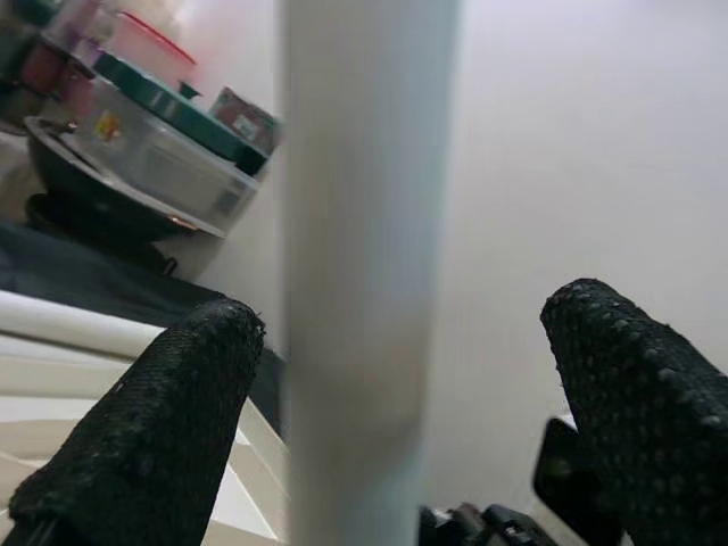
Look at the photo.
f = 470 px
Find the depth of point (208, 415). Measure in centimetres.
7.4 cm

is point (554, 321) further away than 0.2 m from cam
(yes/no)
no

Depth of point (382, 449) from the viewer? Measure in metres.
0.095 m

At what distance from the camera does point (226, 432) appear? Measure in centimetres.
8.1 cm

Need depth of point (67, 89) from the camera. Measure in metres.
1.029 m

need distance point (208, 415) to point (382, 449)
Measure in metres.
0.038 m

